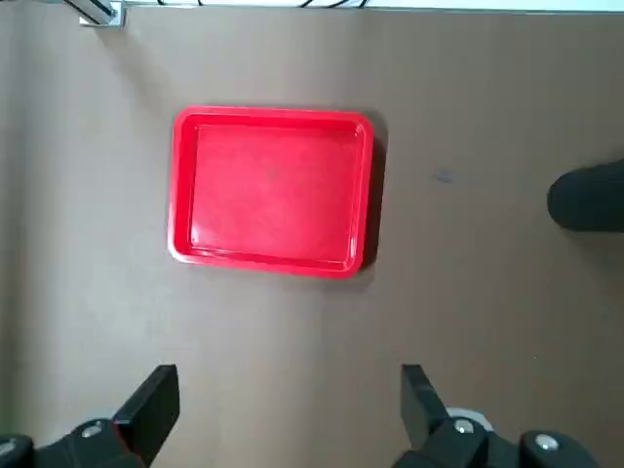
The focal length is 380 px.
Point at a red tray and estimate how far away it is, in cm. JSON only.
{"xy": [269, 194], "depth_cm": 64.5}
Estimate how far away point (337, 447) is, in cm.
64.8
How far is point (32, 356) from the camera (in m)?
0.724
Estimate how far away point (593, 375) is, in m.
0.587
